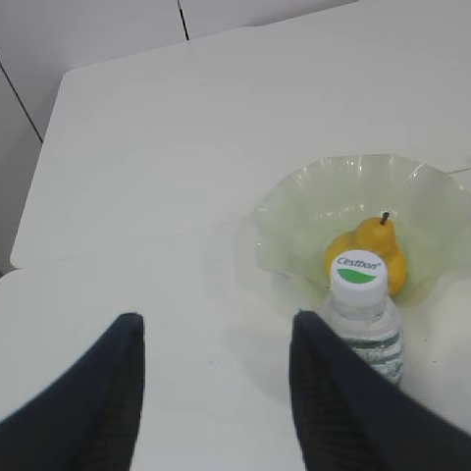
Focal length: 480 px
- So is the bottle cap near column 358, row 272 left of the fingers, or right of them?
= right
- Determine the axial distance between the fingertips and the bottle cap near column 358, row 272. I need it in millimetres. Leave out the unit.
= 153
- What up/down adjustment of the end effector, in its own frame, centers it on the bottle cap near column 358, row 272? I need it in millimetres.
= down by 57
